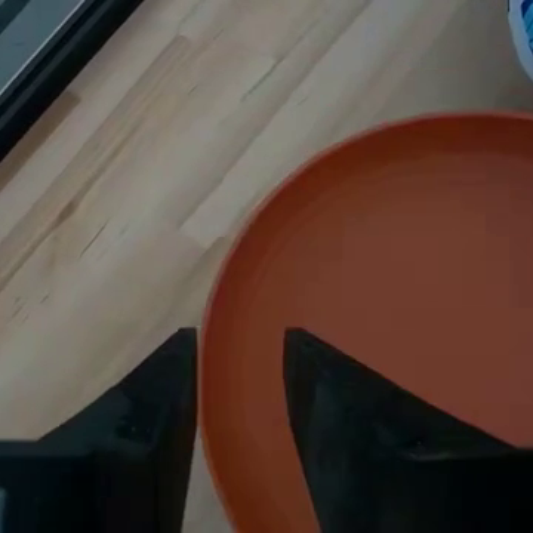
What is the forward (approach-axis) distance from the jaw tips to the orange plate at column 438, row 296 (inches)?
3.3
Give me the side offset to the orange plate at column 438, row 296, measured from the fingertips. Give it in inches. Use signs: + is right.
+3.4
